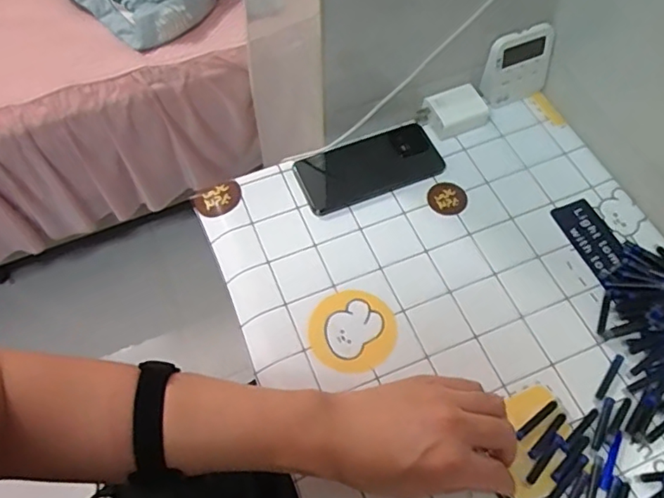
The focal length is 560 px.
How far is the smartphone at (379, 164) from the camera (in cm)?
58.6
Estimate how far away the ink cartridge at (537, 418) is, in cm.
46.0
